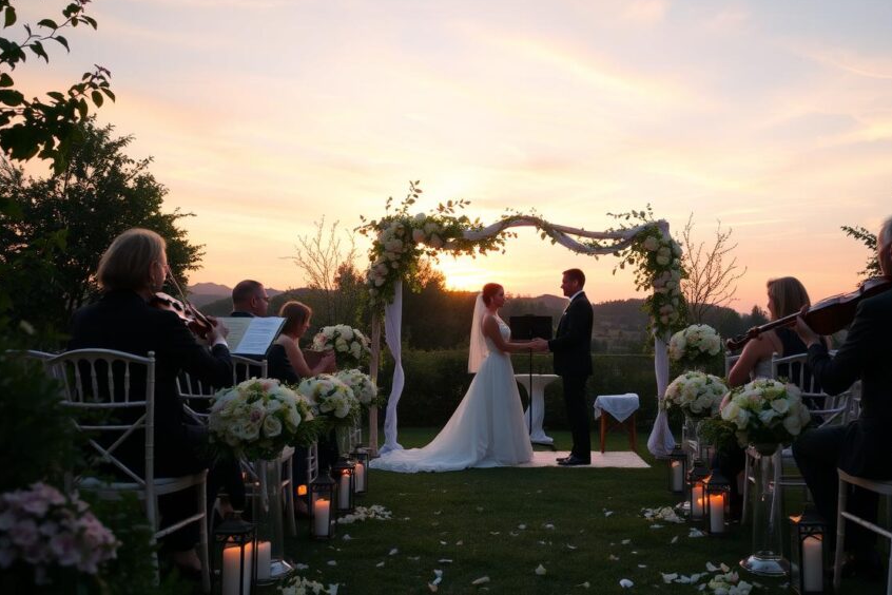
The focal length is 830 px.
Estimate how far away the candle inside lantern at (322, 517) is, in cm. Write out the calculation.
Edges: (321, 498), (321, 537)
Actual size: about 30.2 cm
Apparent size = 537 - 498 = 39 px
Distance from the camera = focal length * actual size / apparent size = 830 * 30.2 / 39 = 642.7 cm
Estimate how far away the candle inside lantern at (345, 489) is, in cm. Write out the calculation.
Edges: (345, 468), (344, 510)
Actual size: about 38.0 cm
Apparent size = sqrt((345 - 344)^2 + (510 - 468)^2) = 42 px
Distance from the camera = focal length * actual size / apparent size = 830 * 38.0 / 42 = 751.0 cm
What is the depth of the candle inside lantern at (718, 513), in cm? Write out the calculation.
Edges: (716, 493), (718, 533)
Actual size: about 31.7 cm
Apparent size = sqrt((718 - 716)^2 + (533 - 493)^2) = 40 px
Distance from the camera = focal length * actual size / apparent size = 830 * 31.7 / 40 = 657.8 cm
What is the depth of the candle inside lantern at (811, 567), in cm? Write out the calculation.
Edges: (811, 535), (813, 593)
Actual size: about 32.6 cm
Apparent size = sqrt((813 - 811)^2 + (593 - 535)^2) = 58 px
Distance from the camera = focal length * actual size / apparent size = 830 * 32.6 / 58 = 466.5 cm
